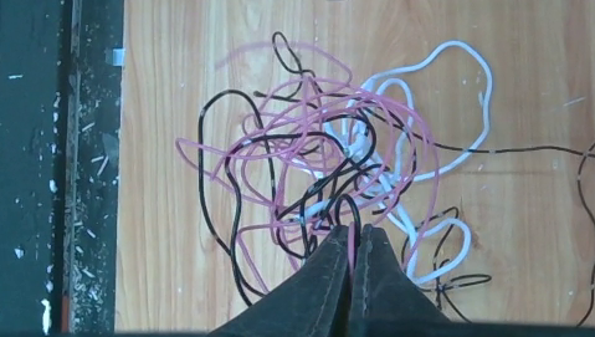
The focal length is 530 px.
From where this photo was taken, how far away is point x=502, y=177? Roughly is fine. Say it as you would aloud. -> twenty-eight centimetres
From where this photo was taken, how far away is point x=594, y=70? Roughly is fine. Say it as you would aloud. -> twenty-seven centimetres
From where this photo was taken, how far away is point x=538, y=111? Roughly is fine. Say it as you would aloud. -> twenty-eight centimetres
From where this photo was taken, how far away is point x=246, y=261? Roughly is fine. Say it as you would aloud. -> thirty-one centimetres
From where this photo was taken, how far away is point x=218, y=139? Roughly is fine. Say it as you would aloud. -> thirty-two centimetres
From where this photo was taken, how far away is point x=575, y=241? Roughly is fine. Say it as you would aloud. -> twenty-seven centimetres
